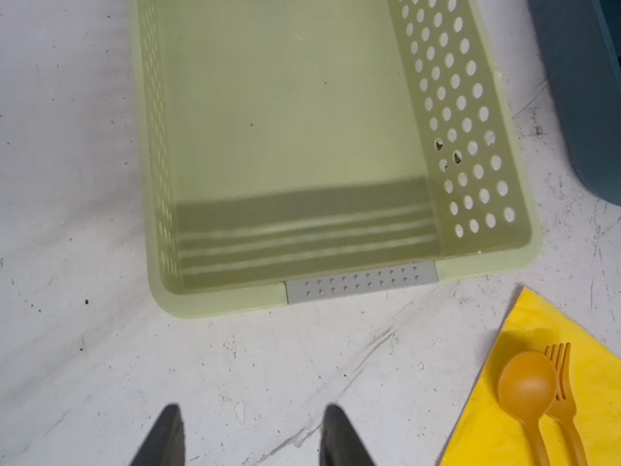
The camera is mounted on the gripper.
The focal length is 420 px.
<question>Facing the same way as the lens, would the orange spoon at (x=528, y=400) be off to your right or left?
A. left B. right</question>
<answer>B</answer>
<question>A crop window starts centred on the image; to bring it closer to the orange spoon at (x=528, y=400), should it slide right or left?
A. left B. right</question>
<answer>B</answer>
